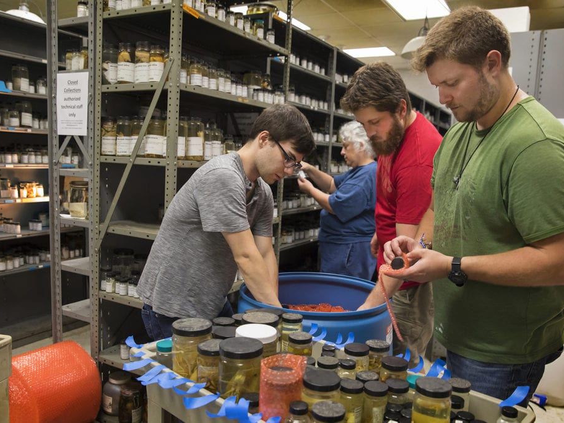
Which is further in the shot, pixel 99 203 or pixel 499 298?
pixel 99 203

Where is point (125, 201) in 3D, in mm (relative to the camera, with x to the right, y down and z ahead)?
(-965, -61, 2690)

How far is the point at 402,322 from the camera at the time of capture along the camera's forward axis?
206 cm

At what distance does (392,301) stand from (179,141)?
1.33 meters

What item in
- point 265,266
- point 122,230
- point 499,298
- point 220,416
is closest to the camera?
point 220,416

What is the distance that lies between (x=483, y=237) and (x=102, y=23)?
87.9 inches

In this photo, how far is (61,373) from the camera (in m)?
2.38

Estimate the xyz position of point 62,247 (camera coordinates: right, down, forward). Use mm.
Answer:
(-2334, 381, 4637)

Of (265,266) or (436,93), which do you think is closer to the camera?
(265,266)

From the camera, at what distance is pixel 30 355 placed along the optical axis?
7.82 ft

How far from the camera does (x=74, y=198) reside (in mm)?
2876

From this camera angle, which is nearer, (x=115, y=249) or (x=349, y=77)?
(x=115, y=249)

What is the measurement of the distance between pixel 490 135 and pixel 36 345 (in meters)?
4.10

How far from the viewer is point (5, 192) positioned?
4275mm

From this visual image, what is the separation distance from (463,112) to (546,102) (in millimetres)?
2695

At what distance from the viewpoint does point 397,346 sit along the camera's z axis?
2.15m

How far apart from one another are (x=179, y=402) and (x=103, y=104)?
6.67 feet

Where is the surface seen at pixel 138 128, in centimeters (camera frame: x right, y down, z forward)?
(-78, -45, 237)

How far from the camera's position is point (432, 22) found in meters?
7.00

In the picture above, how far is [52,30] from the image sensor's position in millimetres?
2721

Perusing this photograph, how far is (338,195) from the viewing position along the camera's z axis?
3.25 metres

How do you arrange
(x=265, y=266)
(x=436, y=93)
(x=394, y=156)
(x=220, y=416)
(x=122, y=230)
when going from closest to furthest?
(x=220, y=416)
(x=265, y=266)
(x=394, y=156)
(x=122, y=230)
(x=436, y=93)

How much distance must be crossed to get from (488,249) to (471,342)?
290 mm
